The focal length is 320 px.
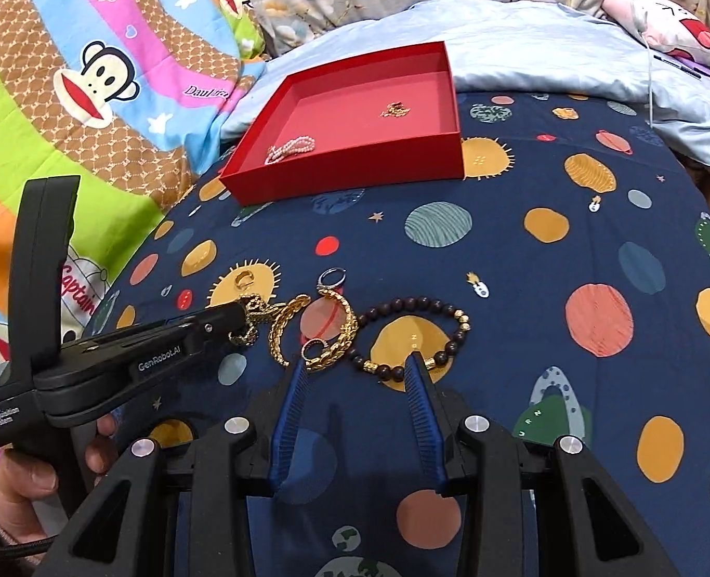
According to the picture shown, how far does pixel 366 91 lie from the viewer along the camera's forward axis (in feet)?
1.273

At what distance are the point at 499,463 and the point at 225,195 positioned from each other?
0.404 metres

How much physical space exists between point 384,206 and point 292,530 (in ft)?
0.771

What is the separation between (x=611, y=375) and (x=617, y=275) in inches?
2.73

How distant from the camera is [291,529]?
0.421ft

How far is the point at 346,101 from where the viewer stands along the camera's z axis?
38.8cm

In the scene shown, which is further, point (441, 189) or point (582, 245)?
point (441, 189)

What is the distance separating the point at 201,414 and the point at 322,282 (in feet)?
0.412

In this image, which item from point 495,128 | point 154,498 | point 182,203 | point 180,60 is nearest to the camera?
point 154,498

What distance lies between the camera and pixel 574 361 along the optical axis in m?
0.137

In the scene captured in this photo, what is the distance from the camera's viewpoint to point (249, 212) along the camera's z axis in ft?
1.059

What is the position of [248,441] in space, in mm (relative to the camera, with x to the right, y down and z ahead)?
(-27, 39, 74)

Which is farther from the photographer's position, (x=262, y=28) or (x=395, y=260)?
(x=262, y=28)

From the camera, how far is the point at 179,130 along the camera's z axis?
47.2cm

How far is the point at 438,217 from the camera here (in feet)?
0.751

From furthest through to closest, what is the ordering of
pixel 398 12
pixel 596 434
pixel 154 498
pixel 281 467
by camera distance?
1. pixel 398 12
2. pixel 596 434
3. pixel 281 467
4. pixel 154 498

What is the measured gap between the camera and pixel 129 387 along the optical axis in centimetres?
9.8

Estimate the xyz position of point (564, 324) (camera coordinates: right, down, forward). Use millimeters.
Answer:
(116, 20, 151)

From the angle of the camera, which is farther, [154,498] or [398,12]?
[398,12]

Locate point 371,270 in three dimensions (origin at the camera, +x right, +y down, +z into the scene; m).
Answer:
(0.012, -0.012, 0.220)

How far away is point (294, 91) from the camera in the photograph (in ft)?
1.391

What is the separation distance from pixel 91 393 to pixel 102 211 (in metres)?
0.405

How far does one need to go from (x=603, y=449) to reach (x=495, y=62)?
492 mm
